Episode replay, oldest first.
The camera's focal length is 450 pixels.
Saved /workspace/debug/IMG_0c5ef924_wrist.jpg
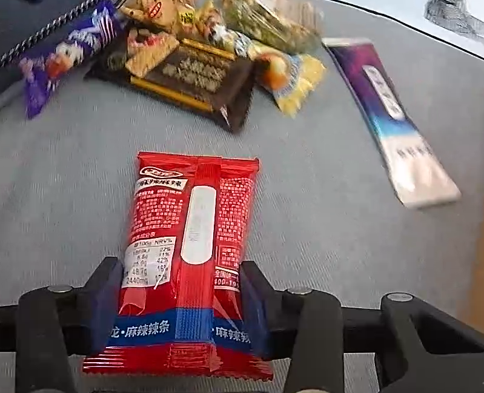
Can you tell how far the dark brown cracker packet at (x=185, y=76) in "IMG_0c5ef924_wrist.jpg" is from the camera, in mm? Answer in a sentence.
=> Measured from the camera, the dark brown cracker packet at (x=185, y=76) in "IMG_0c5ef924_wrist.jpg" is 276 millimetres away.
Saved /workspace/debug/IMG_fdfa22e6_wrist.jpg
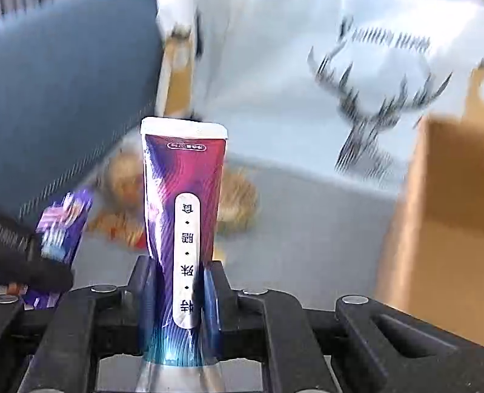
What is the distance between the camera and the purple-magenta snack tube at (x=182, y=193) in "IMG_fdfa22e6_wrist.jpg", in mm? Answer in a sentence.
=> In camera coordinates, the purple-magenta snack tube at (x=182, y=193) in "IMG_fdfa22e6_wrist.jpg" has a depth of 119 millimetres.
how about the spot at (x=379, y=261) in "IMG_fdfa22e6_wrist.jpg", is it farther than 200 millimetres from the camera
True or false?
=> True.
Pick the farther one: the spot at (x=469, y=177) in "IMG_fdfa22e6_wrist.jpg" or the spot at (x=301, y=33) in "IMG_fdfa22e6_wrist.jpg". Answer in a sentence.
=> From the camera's viewpoint, the farther of the spot at (x=469, y=177) in "IMG_fdfa22e6_wrist.jpg" and the spot at (x=301, y=33) in "IMG_fdfa22e6_wrist.jpg" is the spot at (x=301, y=33) in "IMG_fdfa22e6_wrist.jpg".
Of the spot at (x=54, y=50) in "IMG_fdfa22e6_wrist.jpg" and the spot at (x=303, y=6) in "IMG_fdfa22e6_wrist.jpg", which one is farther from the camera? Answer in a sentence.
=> Depth comparison of the spot at (x=303, y=6) in "IMG_fdfa22e6_wrist.jpg" and the spot at (x=54, y=50) in "IMG_fdfa22e6_wrist.jpg": the farther is the spot at (x=303, y=6) in "IMG_fdfa22e6_wrist.jpg".
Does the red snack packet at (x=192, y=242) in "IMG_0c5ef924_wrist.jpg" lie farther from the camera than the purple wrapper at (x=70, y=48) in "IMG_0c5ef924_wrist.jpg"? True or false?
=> False.
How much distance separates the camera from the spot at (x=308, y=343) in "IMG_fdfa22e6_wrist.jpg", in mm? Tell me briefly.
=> The depth of the spot at (x=308, y=343) in "IMG_fdfa22e6_wrist.jpg" is 77 millimetres.
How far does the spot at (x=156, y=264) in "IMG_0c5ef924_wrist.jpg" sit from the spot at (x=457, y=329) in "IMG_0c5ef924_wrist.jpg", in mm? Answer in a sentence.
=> Between the spot at (x=457, y=329) in "IMG_0c5ef924_wrist.jpg" and the spot at (x=156, y=264) in "IMG_0c5ef924_wrist.jpg", the distance is 92 millimetres.
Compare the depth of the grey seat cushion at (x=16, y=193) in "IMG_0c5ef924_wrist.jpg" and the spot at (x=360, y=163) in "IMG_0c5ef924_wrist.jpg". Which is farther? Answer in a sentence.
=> From the camera's viewpoint, the farther of the grey seat cushion at (x=16, y=193) in "IMG_0c5ef924_wrist.jpg" and the spot at (x=360, y=163) in "IMG_0c5ef924_wrist.jpg" is the spot at (x=360, y=163) in "IMG_0c5ef924_wrist.jpg".
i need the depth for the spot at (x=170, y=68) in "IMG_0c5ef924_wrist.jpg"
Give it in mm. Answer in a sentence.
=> Relative to the camera, the spot at (x=170, y=68) in "IMG_0c5ef924_wrist.jpg" sits at a depth of 279 millimetres.
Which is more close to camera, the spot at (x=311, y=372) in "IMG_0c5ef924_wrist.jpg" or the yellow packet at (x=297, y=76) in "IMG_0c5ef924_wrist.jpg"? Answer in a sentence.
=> Between the spot at (x=311, y=372) in "IMG_0c5ef924_wrist.jpg" and the yellow packet at (x=297, y=76) in "IMG_0c5ef924_wrist.jpg", the one closer to the camera is the spot at (x=311, y=372) in "IMG_0c5ef924_wrist.jpg".
